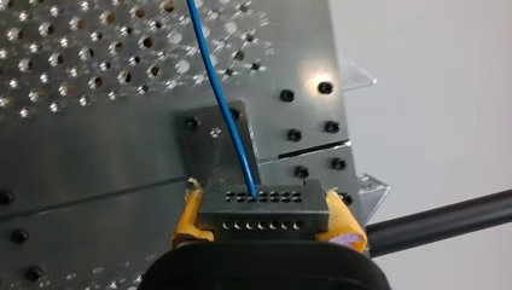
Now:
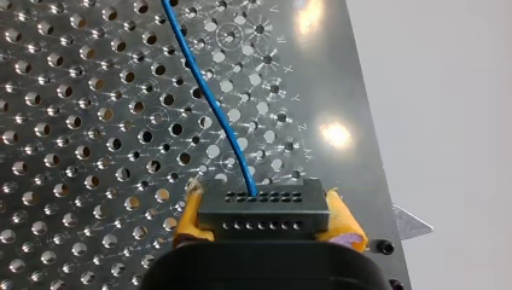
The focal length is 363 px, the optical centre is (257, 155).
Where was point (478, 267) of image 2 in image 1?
[416, 123]
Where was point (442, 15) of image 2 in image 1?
out of view
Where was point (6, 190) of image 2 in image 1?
out of view
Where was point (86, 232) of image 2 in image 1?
[33, 47]
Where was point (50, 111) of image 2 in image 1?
out of view
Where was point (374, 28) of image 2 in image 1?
out of view
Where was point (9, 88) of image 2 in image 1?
out of view
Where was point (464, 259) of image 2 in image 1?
[403, 114]
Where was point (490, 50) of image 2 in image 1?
out of view
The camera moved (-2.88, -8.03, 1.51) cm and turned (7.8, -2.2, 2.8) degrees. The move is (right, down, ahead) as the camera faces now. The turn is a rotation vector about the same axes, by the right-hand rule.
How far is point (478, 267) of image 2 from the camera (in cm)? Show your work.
Match in image 1: (416, 123)
Lens distortion: small
Corrected for the turn = (416, 123) rotated by (-7.8, 2.2, -2.8) degrees = (432, 164)
Shift in y = 164 - 267 = -103 px
Pixels from centre = 164 - 155 = 9 px
Depth = (focal length * move down - pixels from centre * move ahead) / shift = (363 * (-8.03) - 9 * 1.51) / (-103) = (-2914.89 - 13.59) / (-103) = -2928.48 / (-103) = 28.4 cm
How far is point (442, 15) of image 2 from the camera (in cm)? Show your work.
Match in image 1: out of view, so can't triangulate
Depth by eye ≈ 26.2 cm
